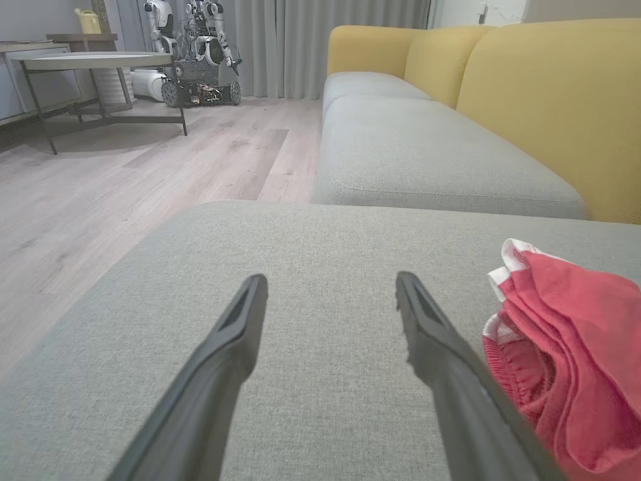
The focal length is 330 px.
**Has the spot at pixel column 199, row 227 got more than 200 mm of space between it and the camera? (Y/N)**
Y

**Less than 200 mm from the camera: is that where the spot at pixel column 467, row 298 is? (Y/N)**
N

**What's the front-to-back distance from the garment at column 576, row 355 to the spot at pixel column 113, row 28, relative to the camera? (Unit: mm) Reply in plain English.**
Approximately 3044 mm.

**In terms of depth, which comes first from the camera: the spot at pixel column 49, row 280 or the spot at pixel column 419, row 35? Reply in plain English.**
the spot at pixel column 49, row 280

